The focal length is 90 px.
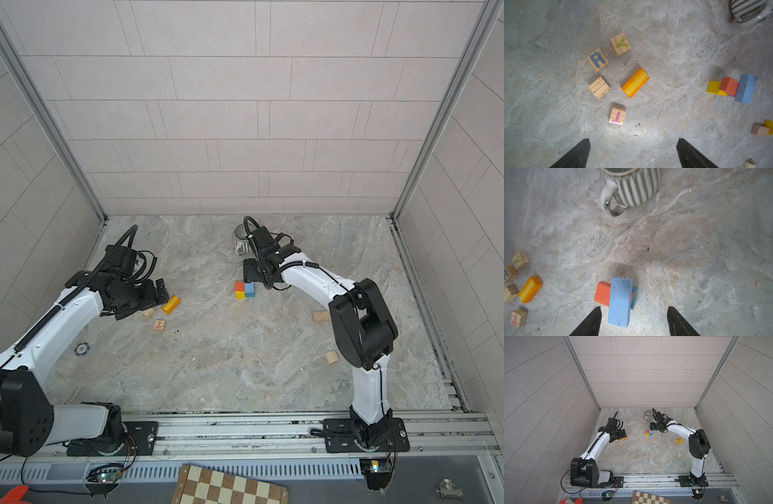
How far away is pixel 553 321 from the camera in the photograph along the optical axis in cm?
22.5

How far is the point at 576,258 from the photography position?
219 mm

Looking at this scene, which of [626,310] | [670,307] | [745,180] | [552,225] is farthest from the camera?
[552,225]

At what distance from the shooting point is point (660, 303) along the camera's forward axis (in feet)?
0.58

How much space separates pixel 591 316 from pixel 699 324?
0.598ft

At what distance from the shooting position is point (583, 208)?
22.1cm

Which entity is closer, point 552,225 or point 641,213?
point 641,213

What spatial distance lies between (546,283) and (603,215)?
0.21 m

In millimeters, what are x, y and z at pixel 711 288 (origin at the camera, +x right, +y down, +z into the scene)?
(134, 48, 161)

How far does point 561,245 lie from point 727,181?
0.36 metres

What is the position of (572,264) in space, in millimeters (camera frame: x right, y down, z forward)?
(-143, 13, 221)

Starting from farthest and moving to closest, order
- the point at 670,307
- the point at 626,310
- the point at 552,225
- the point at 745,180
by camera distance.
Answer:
1. the point at 552,225
2. the point at 745,180
3. the point at 626,310
4. the point at 670,307

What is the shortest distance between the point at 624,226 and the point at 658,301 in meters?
0.15

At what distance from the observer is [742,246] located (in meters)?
0.15

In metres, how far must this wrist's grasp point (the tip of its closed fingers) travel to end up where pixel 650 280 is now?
0.10

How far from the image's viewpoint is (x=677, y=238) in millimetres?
176

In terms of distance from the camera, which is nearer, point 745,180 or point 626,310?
point 626,310

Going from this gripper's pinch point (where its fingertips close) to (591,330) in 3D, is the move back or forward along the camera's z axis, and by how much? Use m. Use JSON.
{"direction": "back", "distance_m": 0.022}

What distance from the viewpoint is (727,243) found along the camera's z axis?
0.16 meters

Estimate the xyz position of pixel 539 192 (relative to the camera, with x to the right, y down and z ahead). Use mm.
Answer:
(-248, -166, 251)

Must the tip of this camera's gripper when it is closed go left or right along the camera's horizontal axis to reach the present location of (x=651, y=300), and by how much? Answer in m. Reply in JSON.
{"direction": "right", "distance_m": 0.035}

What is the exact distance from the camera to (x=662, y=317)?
0.18m

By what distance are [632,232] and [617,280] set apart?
102 mm

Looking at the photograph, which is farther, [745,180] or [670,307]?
[745,180]

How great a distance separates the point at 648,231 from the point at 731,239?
0.14 metres

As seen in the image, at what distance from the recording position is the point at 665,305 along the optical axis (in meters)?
0.18

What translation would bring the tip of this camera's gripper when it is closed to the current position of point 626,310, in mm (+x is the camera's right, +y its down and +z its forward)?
(-9, 15, 34)
